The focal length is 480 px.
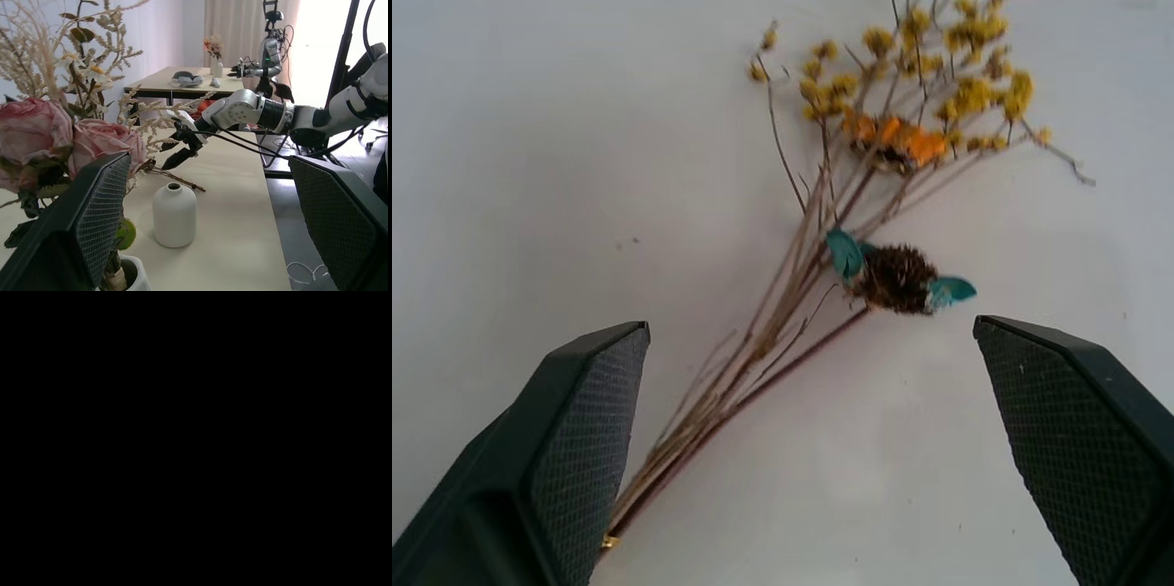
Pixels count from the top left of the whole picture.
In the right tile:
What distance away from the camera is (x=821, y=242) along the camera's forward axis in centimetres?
17.9

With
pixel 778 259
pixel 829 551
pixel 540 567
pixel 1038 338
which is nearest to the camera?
pixel 540 567

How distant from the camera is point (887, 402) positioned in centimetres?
16.2

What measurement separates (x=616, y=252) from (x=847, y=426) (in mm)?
101

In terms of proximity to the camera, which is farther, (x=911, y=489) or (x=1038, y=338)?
(x=911, y=489)

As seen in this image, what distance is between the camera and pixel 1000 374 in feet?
0.313

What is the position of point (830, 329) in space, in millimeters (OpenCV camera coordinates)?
(20, 12, 171)

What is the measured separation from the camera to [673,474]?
0.137 m

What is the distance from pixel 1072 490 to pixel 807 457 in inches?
3.63

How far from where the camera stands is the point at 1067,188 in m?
0.220

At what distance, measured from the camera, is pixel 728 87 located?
206 millimetres

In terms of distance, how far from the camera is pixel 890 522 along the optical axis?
0.151m

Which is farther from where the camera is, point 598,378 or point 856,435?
point 856,435

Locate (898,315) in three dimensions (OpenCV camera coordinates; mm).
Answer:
(46, 7, 176)

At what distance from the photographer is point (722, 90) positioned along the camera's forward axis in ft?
0.674

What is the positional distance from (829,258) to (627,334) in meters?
0.099

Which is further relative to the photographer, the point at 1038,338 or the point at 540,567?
the point at 1038,338

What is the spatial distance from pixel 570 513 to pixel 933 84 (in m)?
0.222

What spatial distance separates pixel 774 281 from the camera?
0.177 meters

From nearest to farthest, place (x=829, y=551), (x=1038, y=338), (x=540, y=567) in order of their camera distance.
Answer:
(x=540, y=567) < (x=1038, y=338) < (x=829, y=551)

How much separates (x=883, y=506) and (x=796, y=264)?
0.088m

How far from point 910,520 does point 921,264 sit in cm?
8.2

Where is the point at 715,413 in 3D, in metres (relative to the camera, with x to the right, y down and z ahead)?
(-0.018, 0.035, 0.146)
